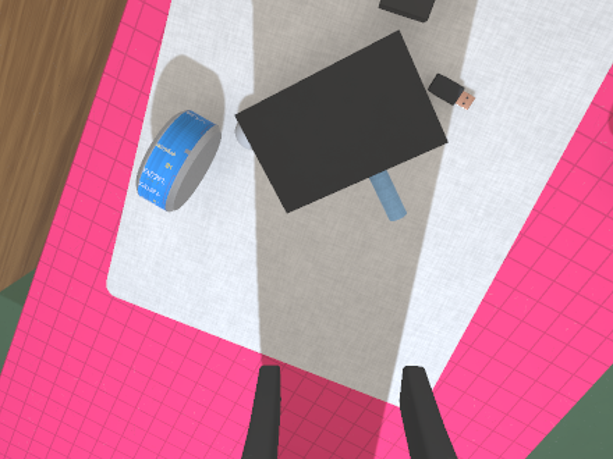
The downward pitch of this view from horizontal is 67 degrees.
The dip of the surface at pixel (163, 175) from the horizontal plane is 0 degrees.
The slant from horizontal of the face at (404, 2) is 0 degrees.
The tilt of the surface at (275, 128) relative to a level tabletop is 0 degrees.
